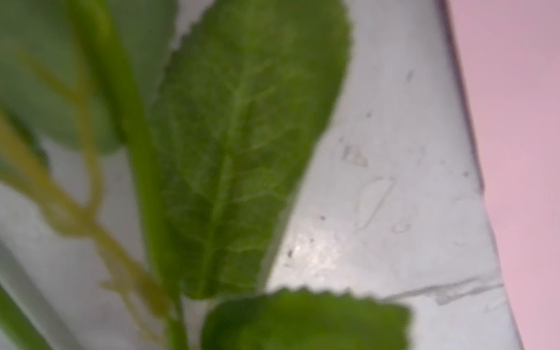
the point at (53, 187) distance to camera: 5.4 centimetres
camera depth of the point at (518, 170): 8.3 centimetres
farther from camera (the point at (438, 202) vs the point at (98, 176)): the point at (438, 202)
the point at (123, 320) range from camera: 7.1 centimetres
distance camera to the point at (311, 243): 7.7 centimetres
